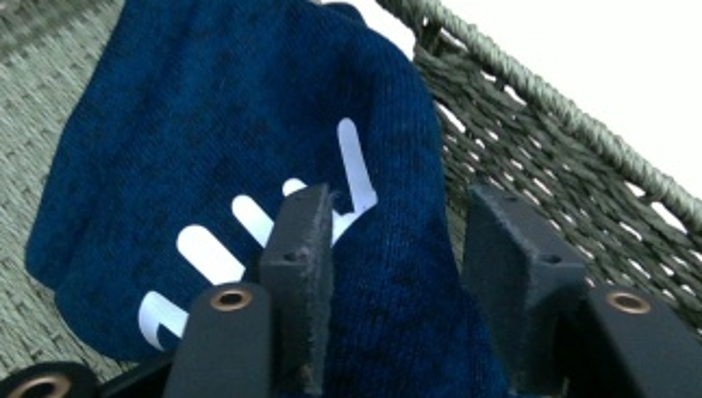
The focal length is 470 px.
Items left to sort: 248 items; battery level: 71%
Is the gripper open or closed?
It is open
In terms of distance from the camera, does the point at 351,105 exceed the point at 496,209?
Yep.
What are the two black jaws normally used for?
Grasping objects
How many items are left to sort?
248 items
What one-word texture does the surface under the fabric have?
Woven
